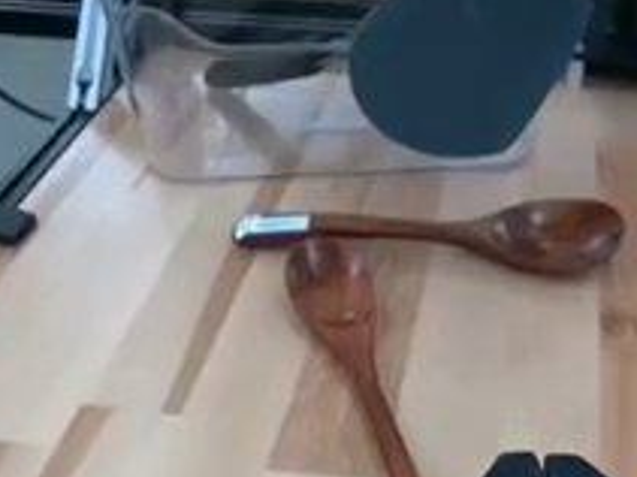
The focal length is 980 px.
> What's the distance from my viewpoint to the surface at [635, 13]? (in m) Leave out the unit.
0.679
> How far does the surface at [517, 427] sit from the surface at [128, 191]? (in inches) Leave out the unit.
11.0
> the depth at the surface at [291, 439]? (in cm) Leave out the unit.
40.6
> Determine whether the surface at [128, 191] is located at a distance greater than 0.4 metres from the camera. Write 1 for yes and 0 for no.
1
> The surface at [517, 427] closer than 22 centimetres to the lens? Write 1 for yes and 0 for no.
0
